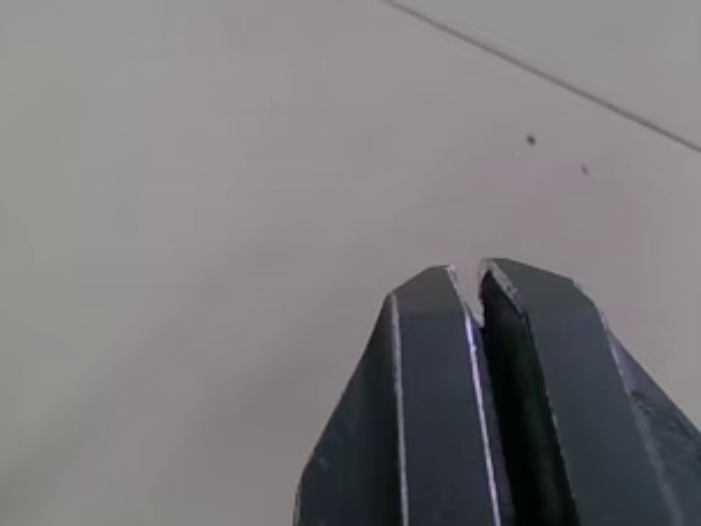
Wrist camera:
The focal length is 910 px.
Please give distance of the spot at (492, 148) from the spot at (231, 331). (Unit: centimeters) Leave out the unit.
7.1
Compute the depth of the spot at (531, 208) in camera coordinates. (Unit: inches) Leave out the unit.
7.3
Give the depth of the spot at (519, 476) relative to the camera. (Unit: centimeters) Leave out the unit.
6.7
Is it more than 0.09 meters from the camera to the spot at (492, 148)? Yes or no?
yes
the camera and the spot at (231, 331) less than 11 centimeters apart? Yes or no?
no
